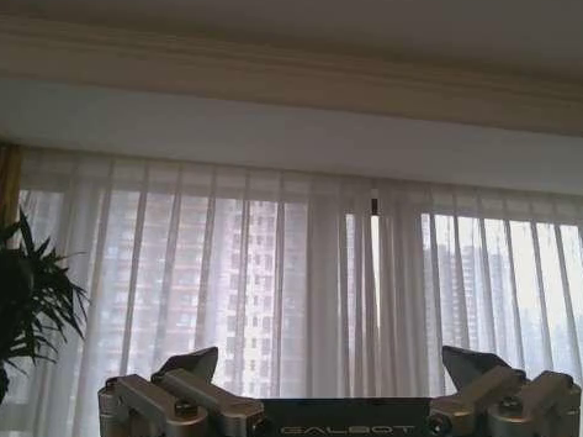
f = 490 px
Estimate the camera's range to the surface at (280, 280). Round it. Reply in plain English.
It's about 2.7m away.
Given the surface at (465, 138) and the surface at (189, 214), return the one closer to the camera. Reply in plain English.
It's the surface at (465, 138).
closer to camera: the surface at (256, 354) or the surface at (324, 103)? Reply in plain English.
Should be the surface at (324, 103).
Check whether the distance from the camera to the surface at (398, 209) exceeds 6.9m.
No
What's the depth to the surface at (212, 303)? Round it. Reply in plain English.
Approximately 2.6m.
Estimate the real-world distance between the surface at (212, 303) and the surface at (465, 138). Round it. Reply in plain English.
Just about 1.5m.
